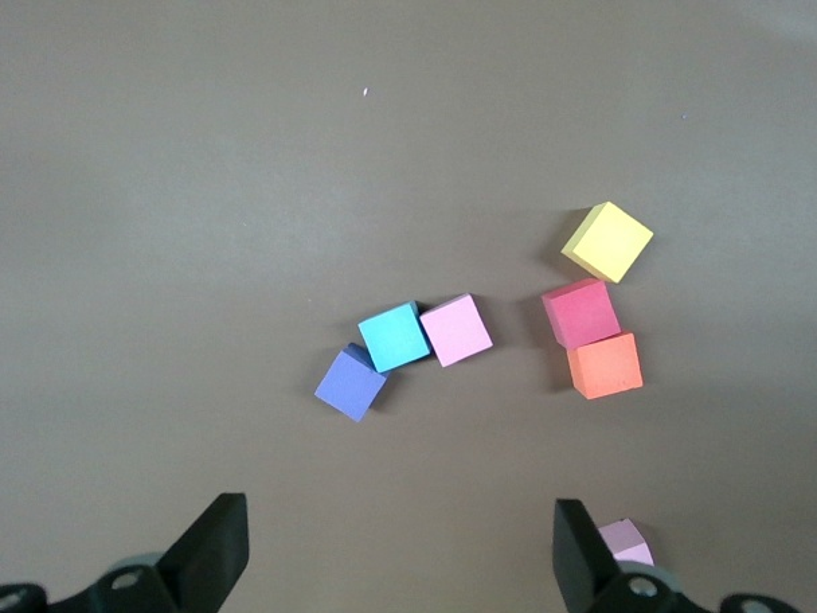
Which way and how far, horizontally and vertically, to line the fingers up with the crimson block? Answer: The end effector points straight at the crimson block after shifting 16.6 centimeters right and 4.3 centimeters up.
In the approach direction, what's the distance between the fingertips and the crimson block? Answer: The remaining forward travel before the fingers are even with the crimson block is 39.6 centimeters.
